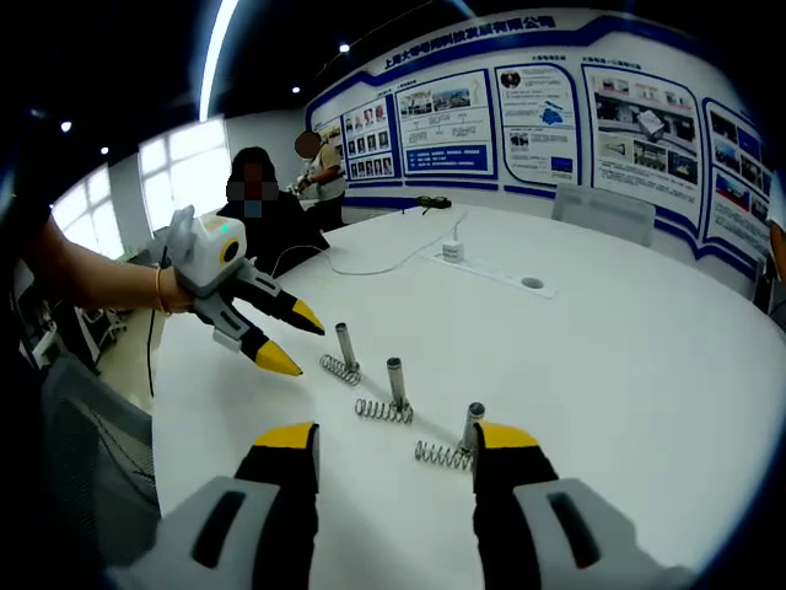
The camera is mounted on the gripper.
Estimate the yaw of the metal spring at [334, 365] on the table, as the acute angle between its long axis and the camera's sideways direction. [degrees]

37 degrees.

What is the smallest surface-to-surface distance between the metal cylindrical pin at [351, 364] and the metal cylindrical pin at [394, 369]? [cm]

6.5 centimeters.

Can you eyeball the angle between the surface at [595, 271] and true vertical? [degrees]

90 degrees.

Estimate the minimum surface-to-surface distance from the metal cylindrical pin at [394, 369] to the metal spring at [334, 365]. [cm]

5.4 centimeters.

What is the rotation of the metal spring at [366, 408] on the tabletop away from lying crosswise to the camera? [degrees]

17 degrees.

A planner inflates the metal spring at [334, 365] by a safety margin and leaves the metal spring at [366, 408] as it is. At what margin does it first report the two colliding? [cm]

2.6 centimeters.

